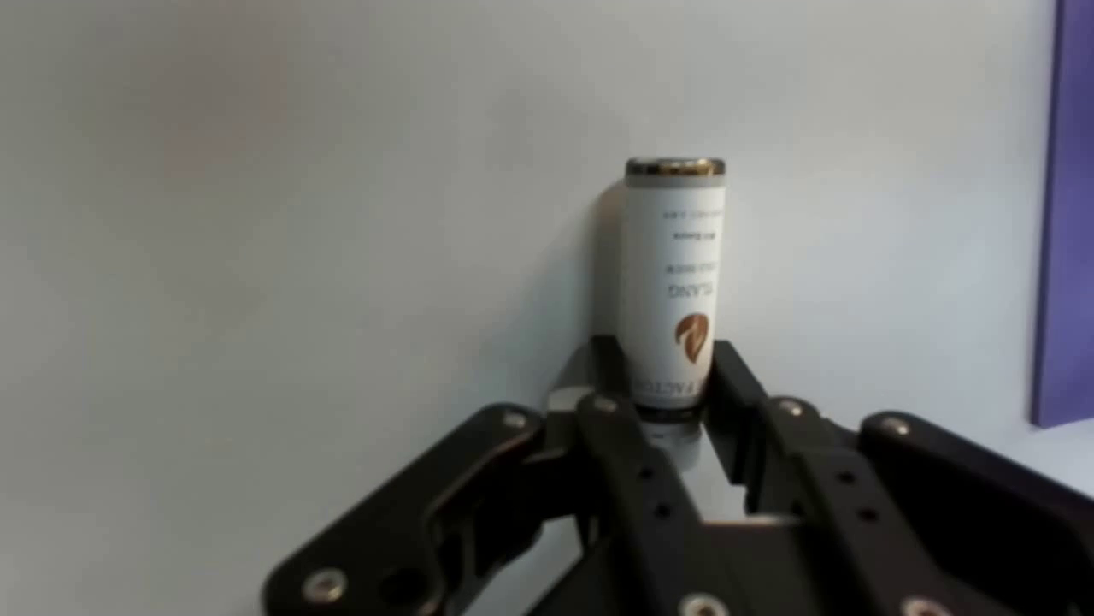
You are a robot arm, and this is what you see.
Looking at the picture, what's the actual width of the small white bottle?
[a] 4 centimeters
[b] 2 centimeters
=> [b]
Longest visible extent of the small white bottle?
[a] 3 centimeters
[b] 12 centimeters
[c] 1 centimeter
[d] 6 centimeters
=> [d]
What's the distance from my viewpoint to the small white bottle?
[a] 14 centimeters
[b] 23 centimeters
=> [a]
